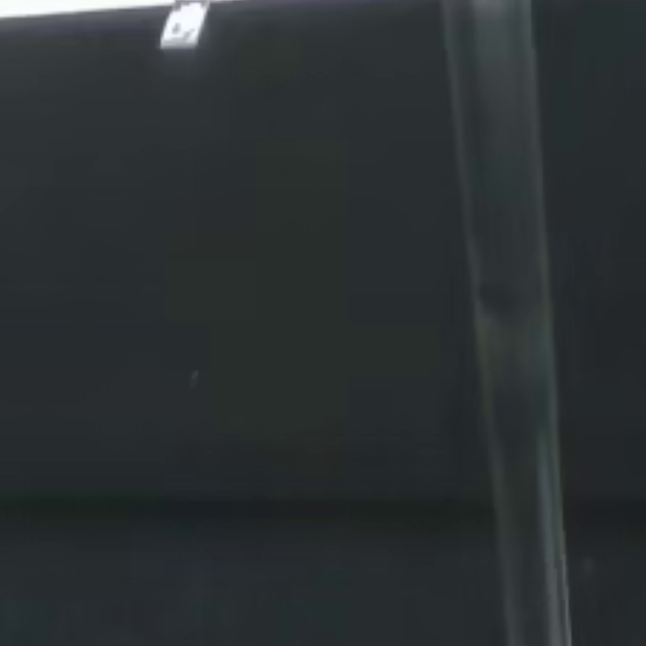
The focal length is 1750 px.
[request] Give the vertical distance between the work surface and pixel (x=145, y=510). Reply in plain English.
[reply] Relative to the work surface, the height of pixel (x=145, y=510) is 0.00 meters.
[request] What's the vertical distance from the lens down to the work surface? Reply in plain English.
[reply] The camera is 0.42 meters above the work surface.
